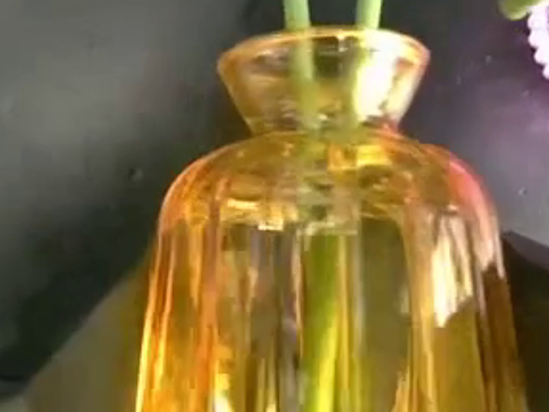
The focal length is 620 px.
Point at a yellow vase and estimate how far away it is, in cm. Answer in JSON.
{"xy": [331, 368], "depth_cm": 7.8}
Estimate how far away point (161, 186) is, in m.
0.120
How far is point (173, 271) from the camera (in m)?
0.089
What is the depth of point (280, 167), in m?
0.089
